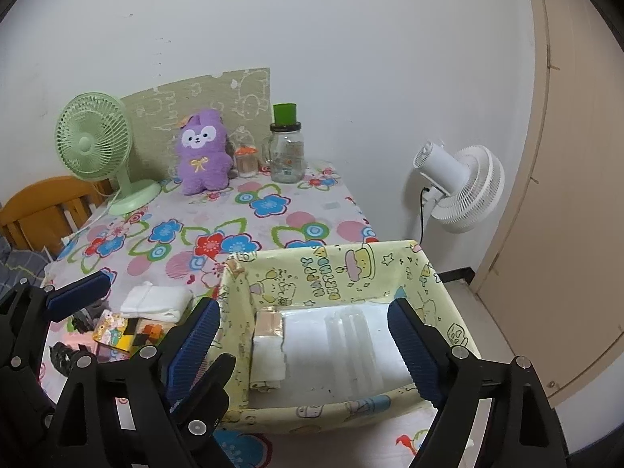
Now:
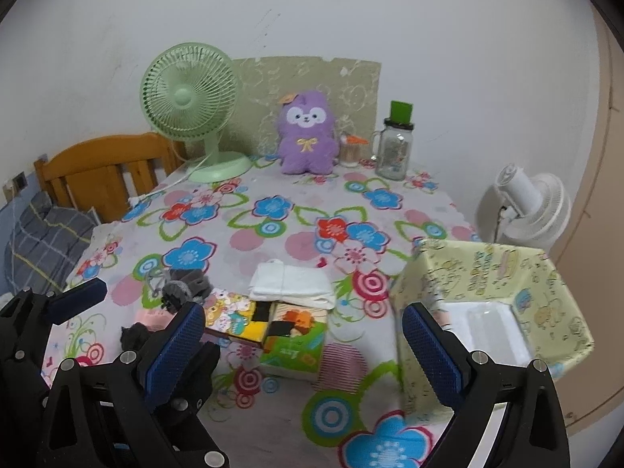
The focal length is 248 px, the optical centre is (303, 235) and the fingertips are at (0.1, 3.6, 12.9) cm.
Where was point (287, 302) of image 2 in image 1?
[146, 318]
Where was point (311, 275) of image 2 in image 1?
[165, 293]
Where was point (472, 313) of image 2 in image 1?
[332, 318]
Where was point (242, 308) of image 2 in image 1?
[120, 324]
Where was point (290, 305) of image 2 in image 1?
[148, 320]
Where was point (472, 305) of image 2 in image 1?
[333, 310]
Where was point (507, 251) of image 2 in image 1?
[350, 251]
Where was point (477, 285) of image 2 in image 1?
[326, 290]
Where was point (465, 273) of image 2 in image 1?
[298, 280]
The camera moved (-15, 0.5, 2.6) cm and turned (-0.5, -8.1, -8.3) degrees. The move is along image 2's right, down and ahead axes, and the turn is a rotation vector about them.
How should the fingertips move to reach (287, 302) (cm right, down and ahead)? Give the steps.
In image 1: (146, 318)
Lens distortion: too large to triangulate
Estimated depth ~ 25.0 cm
Right of the camera = (x - centre x) * depth / focal length = (287 - 303) * 25.0 / 248 = -1.6 cm
Down from the camera = (y - centre y) * depth / focal length = (302 - 235) * 25.0 / 248 = 6.8 cm
Offset = (right, down, depth) - fingertips = (-1.6, 6.8, 25.0) - (0.1, 3.6, 12.9) = (-1.7, 3.2, 12.1) cm
Would closing now pinch that exact spot? no
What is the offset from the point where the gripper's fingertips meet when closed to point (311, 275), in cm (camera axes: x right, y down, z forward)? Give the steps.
In image 1: (165, 293)
Lens distortion: too large to triangulate
Estimated depth ~ 27.0 cm
Right of the camera = (x - centre x) * depth / focal length = (311 - 303) * 27.0 / 248 = 0.9 cm
Down from the camera = (y - centre y) * depth / focal length = (275 - 235) * 27.0 / 248 = 4.4 cm
Offset = (right, down, depth) - fingertips = (0.9, 4.4, 27.0) - (0.1, 3.6, 12.9) = (0.8, 0.8, 14.1) cm
Would closing now pinch that exact spot? no
